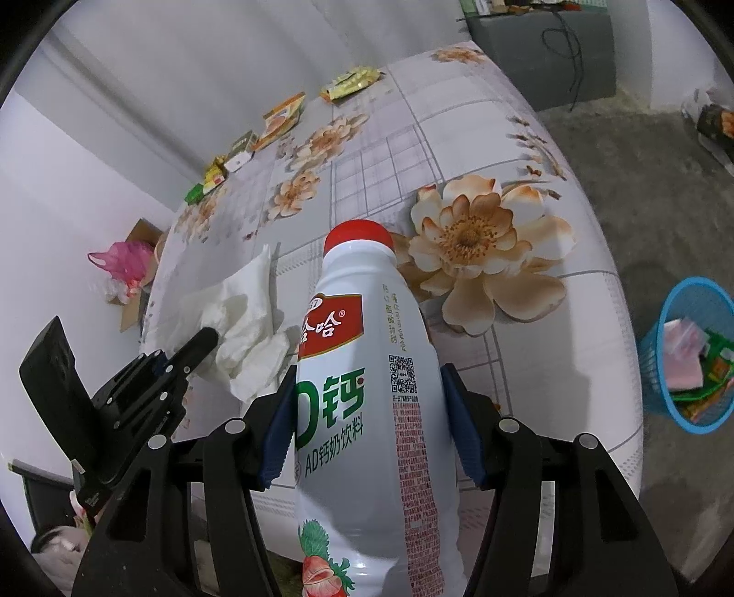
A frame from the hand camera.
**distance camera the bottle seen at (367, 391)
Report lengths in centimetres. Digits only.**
8.6

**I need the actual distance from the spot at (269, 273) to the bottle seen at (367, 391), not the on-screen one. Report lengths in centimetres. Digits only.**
17.8

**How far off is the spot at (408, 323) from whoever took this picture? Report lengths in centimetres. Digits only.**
10.5

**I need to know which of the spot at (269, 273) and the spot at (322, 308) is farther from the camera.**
spot at (269, 273)

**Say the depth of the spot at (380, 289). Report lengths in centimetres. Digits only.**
11.0

